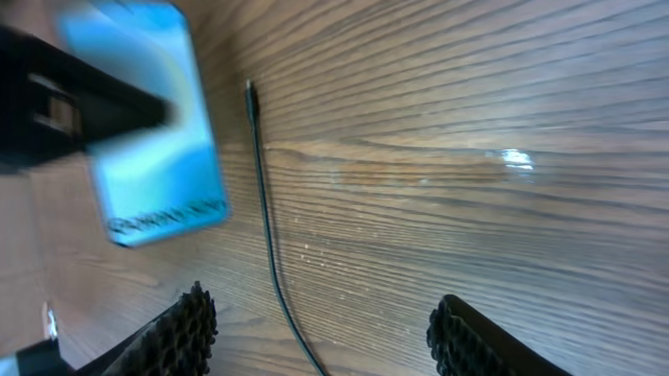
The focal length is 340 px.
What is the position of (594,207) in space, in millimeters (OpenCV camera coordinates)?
(128, 10, 163)

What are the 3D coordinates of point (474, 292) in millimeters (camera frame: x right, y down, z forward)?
(86, 64, 202)

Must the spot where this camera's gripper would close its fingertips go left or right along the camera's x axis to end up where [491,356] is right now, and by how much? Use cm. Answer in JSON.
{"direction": "right", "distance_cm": 3.2}

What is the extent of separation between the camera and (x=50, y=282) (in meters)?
0.688

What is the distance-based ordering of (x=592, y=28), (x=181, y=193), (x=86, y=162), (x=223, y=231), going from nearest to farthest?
1. (x=592, y=28)
2. (x=181, y=193)
3. (x=223, y=231)
4. (x=86, y=162)

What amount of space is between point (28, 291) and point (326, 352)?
0.726 m

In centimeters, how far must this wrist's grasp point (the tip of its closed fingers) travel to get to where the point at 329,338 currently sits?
20.0

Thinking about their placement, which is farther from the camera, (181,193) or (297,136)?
(297,136)

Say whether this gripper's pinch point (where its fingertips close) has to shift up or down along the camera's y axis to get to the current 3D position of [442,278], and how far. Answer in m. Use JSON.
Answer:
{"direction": "down", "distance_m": 0.023}

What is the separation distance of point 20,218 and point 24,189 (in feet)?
0.192

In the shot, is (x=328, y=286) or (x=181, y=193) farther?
(x=328, y=286)

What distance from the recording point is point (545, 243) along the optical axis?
0.583 feet

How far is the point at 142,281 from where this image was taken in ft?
1.473

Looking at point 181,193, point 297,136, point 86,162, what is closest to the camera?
point 181,193

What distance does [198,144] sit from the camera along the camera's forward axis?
0.754 ft

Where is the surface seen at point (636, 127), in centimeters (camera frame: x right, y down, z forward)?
(13.7, -2.6, 15.1)

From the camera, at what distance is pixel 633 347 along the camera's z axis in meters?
0.162

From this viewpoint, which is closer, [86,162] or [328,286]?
[328,286]

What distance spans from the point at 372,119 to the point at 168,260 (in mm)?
313

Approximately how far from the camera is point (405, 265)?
0.743 feet

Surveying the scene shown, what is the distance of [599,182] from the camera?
0.528ft

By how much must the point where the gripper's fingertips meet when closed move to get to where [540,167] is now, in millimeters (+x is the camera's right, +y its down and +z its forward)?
(108, -45, 79)

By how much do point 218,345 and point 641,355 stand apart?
35.2 cm

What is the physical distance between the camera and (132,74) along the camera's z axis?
0.214 m

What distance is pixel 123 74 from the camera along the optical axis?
0.696 ft

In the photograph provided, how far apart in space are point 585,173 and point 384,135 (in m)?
0.110

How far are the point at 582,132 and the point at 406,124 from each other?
91mm
